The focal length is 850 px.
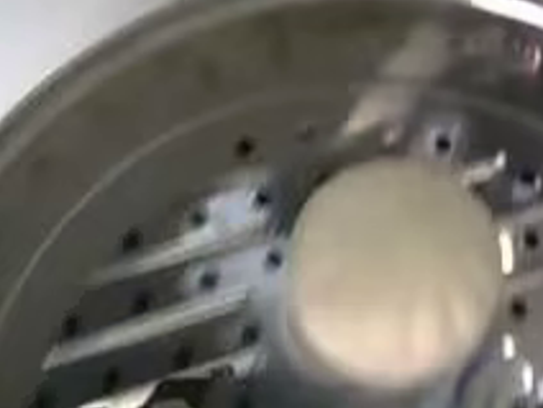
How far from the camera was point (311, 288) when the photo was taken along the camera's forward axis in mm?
280

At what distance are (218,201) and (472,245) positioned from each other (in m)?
0.096

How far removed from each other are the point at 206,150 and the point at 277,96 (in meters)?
0.034

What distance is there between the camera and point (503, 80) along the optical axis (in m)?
0.304

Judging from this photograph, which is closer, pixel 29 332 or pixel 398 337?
pixel 398 337

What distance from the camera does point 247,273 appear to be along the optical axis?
30.8 cm

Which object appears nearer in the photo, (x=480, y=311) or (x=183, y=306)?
(x=480, y=311)

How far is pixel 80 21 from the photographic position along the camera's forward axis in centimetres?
51.1

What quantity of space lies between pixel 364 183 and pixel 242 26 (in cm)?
6.5

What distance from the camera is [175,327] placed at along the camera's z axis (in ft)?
0.992

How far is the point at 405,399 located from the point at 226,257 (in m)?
0.081

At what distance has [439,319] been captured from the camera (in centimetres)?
27.2

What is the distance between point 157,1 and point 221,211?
24.2 centimetres

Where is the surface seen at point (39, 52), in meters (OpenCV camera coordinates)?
(-0.132, -0.087, 0.503)

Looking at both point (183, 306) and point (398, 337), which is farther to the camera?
point (183, 306)

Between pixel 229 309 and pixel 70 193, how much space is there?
0.068 m

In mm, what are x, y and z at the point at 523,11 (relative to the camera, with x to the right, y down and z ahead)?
(82, -62, 268)

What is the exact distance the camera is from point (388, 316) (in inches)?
10.71

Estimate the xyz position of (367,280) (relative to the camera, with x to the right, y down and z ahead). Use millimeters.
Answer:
(31, 25, 272)

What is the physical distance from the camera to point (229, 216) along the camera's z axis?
0.314 m

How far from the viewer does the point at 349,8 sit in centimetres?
27.6
